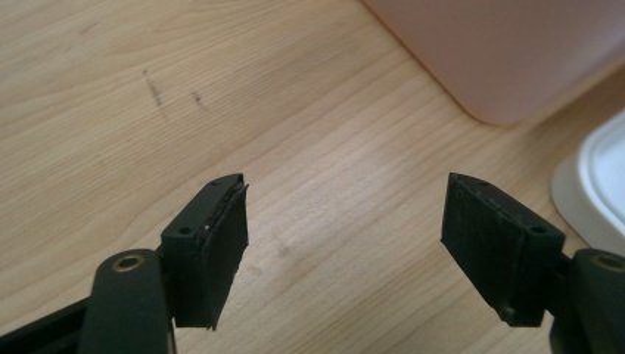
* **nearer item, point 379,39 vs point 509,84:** point 509,84
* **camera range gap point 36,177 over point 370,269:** 2.6cm
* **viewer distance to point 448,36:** 15.4cm
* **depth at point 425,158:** 16.6cm
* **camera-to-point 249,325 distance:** 14.5cm
